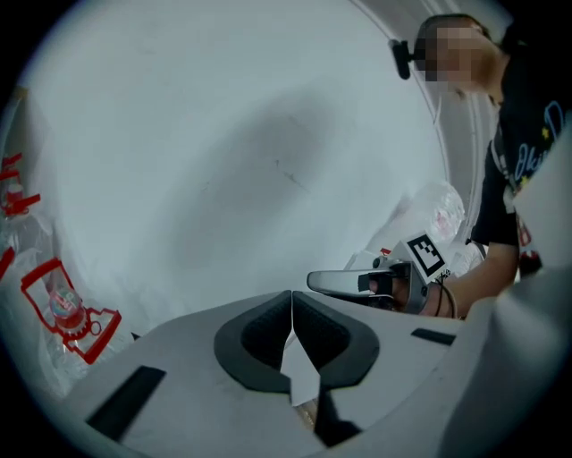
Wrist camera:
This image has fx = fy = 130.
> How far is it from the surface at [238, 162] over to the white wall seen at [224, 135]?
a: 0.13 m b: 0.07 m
b
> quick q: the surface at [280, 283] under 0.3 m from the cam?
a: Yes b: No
b
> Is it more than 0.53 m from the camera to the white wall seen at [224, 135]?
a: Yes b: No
b
